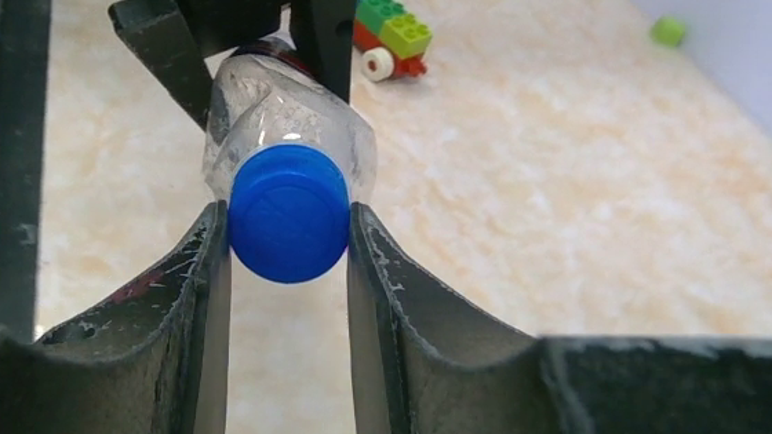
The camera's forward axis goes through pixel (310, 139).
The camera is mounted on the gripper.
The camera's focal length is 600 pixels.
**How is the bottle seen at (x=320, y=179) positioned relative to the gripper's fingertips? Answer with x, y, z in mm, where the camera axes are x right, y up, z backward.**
(6, 11, 10)

